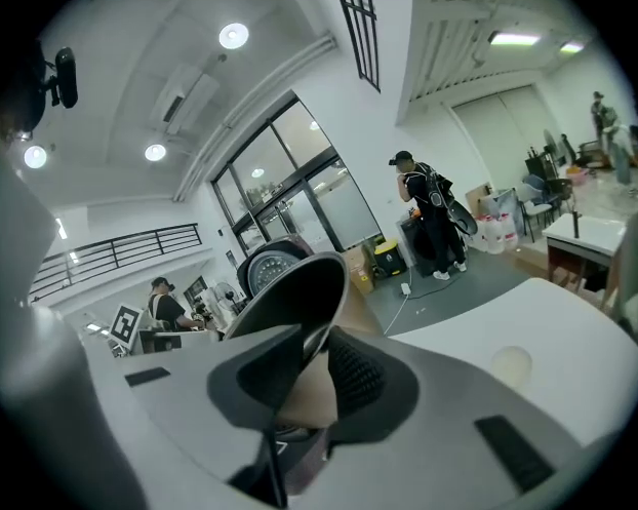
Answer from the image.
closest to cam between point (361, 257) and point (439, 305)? point (439, 305)
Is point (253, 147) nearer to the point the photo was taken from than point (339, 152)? no
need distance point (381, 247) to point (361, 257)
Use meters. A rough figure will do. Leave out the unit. 0.4
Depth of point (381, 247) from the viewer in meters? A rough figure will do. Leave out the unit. 2.7
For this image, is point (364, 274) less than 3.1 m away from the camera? yes
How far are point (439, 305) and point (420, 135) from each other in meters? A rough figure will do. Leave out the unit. 2.8
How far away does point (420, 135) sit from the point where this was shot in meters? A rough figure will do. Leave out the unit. 2.0
